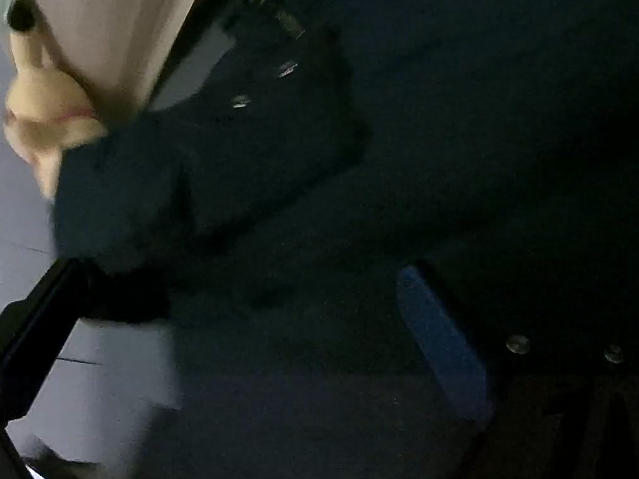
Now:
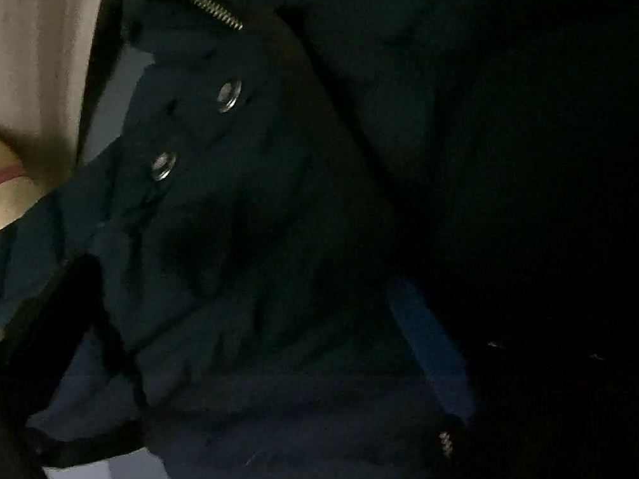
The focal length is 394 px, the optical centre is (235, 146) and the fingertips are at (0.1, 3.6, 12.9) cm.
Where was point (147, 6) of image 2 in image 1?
[244, 8]
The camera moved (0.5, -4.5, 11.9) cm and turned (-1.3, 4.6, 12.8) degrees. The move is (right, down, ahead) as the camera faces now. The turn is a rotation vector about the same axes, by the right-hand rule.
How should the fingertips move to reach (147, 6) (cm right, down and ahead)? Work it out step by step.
In image 1: (244, 8)
Lens distortion: too large to triangulate
Depth ≈ 20.5 cm
Right of the camera ≈ -4.9 cm
Down from the camera ≈ -7.8 cm
Offset = (right, down, depth) − fingertips = (-4.9, -7.8, 20.5) − (0.1, 3.6, 12.9) = (-5.0, -11.4, 7.6) cm
Between the fingers? no
